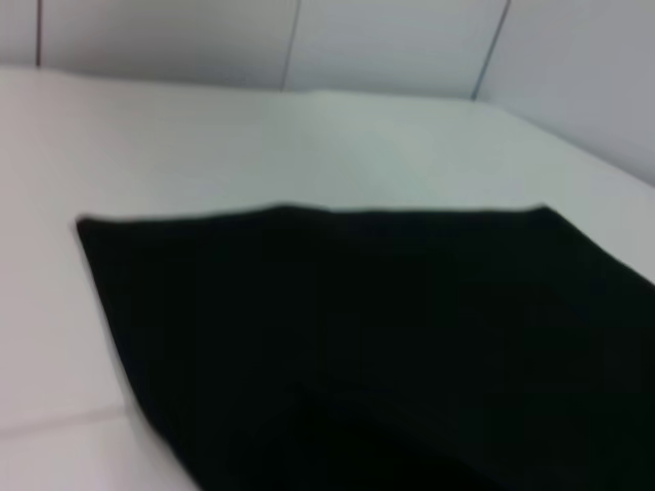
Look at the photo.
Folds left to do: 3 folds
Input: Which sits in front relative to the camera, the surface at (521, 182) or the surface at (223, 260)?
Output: Pretty sure it's the surface at (223, 260).
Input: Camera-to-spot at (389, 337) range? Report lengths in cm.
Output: 44.6 cm.
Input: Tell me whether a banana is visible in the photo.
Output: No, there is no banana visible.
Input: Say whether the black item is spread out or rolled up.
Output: spread out
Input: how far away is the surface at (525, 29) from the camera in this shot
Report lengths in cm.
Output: It's roughly 109.5 cm from the lens.
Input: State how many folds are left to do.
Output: 3 folds
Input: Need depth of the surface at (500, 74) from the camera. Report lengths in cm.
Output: The surface at (500, 74) sits about 114.4 cm away.
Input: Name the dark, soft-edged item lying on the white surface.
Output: a piece of black cloth
